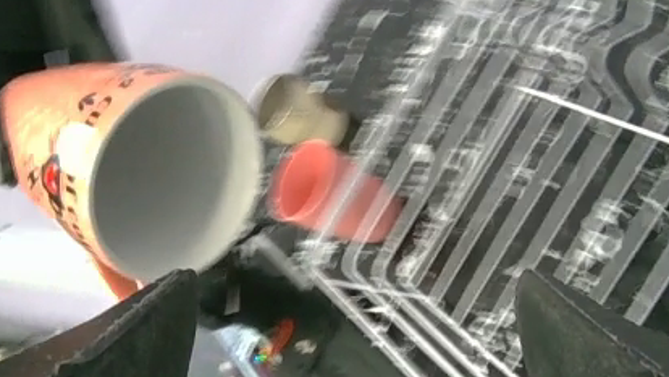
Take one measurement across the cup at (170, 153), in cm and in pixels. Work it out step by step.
Physical size ≈ 7.5 cm
Edges: (32, 198), (256, 126)
Size in the image = √((256 - 32)² + (198 - 126)²) = 235 px
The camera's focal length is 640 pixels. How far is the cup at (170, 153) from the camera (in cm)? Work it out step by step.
Depth = focal length × physical size / size in the image = 640 × 7.5 / 235 = 20.4 cm
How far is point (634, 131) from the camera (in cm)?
46.3
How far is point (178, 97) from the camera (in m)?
0.204
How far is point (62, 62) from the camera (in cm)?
29.6
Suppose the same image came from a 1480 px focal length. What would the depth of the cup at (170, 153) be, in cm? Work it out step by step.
Depth = focal length × physical size / size in the image = 1480 × 7.5 / 235 = 47.2 cm
